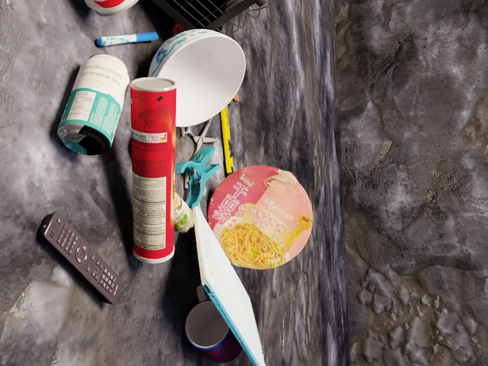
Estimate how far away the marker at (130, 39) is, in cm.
62.5
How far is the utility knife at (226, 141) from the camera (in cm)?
93.9
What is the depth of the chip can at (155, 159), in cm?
57.0
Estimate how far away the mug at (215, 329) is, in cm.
76.8
